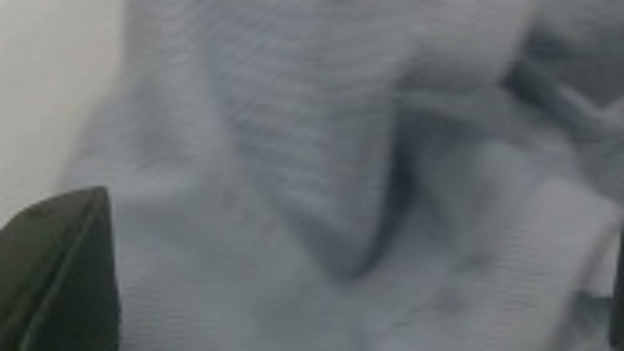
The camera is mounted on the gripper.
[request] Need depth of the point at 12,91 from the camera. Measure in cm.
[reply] About 22.4 cm.
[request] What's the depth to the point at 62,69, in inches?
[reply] It's roughly 9.2 in from the lens.
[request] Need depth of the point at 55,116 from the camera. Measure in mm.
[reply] That's 223 mm.
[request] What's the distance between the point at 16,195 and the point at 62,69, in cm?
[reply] Roughly 4.7 cm.
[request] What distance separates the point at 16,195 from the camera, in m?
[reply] I'd say 0.205 m.
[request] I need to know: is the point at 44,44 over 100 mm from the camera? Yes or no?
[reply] Yes.
